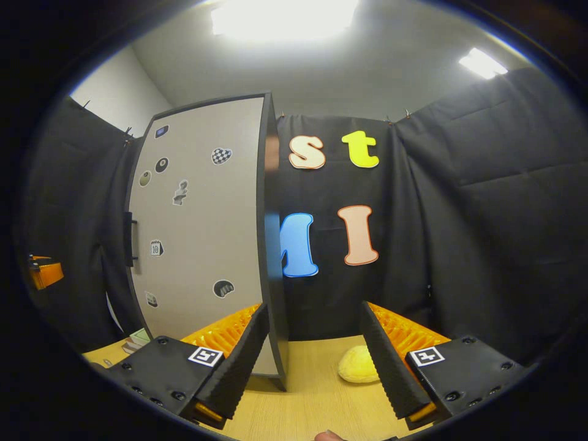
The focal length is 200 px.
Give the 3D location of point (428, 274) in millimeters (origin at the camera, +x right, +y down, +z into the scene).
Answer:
(584, 268, 675)

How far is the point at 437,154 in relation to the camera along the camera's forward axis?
2.228 ft

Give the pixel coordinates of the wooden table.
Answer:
[313,398]

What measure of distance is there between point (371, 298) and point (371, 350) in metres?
0.761

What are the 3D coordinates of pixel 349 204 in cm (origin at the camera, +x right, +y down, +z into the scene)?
(25.3, -8.5, 86.1)

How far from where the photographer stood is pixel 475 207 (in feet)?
1.660

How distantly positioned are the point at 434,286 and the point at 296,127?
1.163m

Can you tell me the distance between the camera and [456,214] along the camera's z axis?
601mm

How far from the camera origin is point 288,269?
0.801 m

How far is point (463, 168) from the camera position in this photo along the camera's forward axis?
553 mm

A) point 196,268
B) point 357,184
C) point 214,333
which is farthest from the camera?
point 357,184

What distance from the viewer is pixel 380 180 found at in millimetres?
874

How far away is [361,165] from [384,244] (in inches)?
18.26

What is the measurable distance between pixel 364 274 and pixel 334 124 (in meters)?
0.943

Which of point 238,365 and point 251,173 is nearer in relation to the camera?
point 238,365

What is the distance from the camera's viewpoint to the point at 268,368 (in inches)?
12.11

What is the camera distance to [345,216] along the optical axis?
846 mm

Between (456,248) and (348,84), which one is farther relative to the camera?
(348,84)

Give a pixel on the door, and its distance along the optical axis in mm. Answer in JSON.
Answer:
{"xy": [198, 226], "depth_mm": 356}
